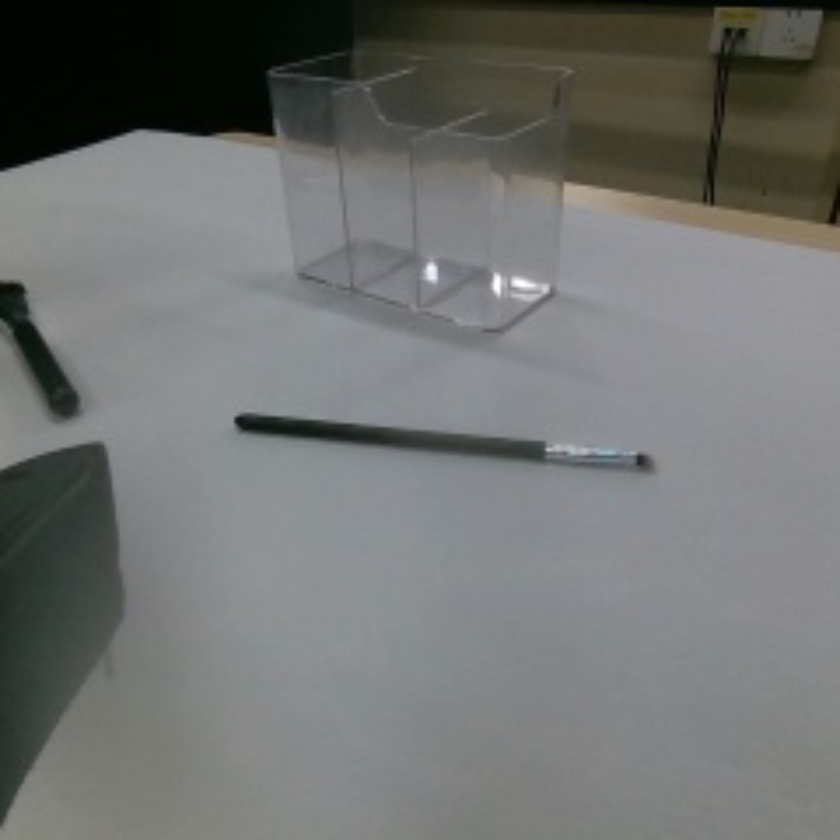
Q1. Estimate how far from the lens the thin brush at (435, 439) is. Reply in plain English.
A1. Close to 26.8 cm.

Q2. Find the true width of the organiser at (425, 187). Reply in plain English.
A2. Roughly 13.6 cm.

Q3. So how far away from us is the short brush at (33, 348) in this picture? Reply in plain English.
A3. I'd say 32.8 cm.

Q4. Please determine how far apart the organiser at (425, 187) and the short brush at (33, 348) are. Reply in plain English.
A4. 18.2 cm

